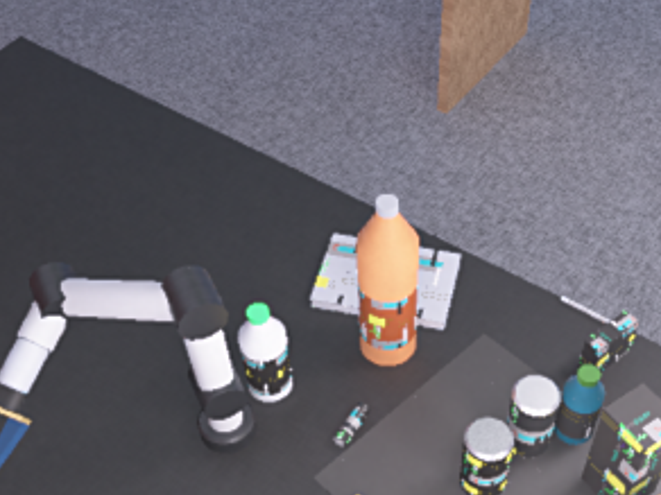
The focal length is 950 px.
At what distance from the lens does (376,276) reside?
131.6 centimetres

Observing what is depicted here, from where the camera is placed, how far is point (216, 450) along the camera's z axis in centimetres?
136.7

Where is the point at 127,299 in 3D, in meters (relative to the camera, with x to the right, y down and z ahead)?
(-0.253, 0.067, 1.204)

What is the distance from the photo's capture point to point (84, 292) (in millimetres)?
1246

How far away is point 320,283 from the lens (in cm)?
156.2

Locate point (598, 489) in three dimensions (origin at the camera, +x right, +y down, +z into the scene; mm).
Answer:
(374, 337, 1279)

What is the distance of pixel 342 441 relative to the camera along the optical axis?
1.35 metres

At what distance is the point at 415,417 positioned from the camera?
1.40 meters

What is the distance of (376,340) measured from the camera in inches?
56.02

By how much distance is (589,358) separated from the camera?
140.1 cm

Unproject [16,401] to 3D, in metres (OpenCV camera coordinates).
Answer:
(-0.406, 0.201, 1.244)

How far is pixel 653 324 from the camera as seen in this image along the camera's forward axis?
2641mm
